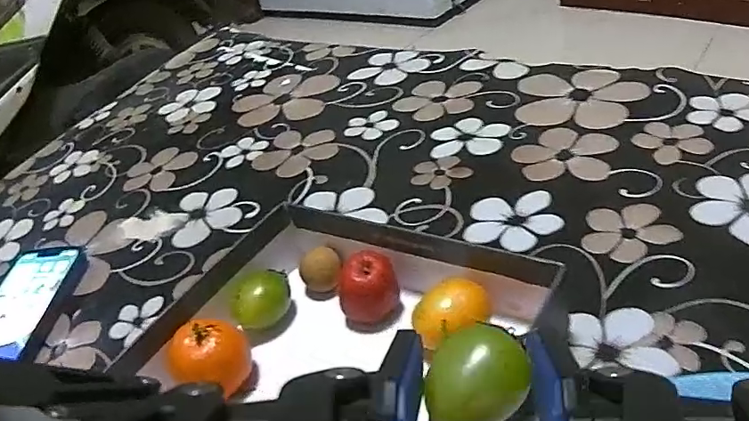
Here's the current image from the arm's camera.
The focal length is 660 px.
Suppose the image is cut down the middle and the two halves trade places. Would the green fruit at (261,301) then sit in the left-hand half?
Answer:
no
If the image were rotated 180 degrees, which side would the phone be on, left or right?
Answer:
right
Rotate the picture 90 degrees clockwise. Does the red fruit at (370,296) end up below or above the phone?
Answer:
below
